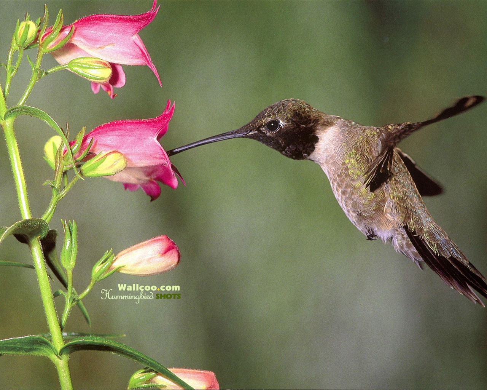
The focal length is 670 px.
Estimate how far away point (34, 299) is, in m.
0.225
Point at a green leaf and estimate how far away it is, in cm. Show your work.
Position in the image: (58, 267)
Endpoints: (45, 237), (89, 325)
Apparent size = √((89 − 45)² + (325 − 237)²) = 98 px
Actual size ≈ 2.2 cm
Distance from the camera = focal length × actual size / apparent size = 670 × 2.2 / 98 = 15.0 cm
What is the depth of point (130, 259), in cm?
15.7
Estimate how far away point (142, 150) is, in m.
0.158
